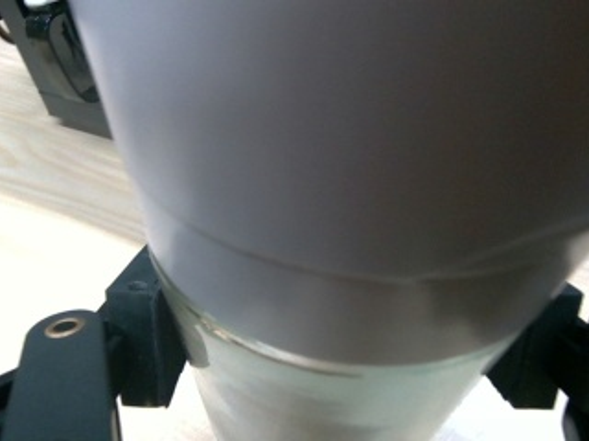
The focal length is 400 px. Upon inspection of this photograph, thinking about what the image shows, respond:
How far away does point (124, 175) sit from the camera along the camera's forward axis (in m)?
0.28

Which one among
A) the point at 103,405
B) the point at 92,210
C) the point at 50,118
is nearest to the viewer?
the point at 103,405

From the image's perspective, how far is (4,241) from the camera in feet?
0.76

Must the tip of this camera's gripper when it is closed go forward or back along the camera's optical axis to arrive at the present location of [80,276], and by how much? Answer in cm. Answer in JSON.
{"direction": "forward", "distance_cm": 10.0}

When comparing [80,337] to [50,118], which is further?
[50,118]

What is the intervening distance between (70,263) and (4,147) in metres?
0.15

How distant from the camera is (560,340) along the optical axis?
2.93 inches

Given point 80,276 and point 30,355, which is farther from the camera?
point 80,276

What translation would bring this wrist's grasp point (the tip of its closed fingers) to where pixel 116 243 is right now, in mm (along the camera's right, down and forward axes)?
(-110, 7, 118)

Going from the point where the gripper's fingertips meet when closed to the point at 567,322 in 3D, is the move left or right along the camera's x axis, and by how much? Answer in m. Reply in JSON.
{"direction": "right", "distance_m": 0.045}

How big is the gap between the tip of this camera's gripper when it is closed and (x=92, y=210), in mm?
193

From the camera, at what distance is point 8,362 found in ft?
0.58

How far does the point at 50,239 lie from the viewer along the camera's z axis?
0.760 feet

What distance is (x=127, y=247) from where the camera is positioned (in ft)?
0.75

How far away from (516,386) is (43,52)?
318mm

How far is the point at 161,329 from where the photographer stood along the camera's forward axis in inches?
2.90

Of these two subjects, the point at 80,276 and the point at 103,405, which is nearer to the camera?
the point at 103,405

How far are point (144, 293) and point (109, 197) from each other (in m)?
0.21

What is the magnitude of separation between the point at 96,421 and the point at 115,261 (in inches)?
7.46

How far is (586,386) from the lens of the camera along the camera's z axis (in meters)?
0.07

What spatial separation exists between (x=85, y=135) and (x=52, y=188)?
0.07 m

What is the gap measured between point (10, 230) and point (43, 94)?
0.13 m

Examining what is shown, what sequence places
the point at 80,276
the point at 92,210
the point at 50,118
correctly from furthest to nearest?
the point at 50,118 → the point at 92,210 → the point at 80,276

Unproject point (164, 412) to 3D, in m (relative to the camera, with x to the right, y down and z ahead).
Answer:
(-0.053, 0.078, 0.161)

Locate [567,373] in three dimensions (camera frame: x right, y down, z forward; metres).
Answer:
(0.049, 0.027, 0.072)

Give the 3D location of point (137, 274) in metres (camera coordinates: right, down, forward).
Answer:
(-0.031, 0.011, 0.079)

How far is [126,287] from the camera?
0.07m
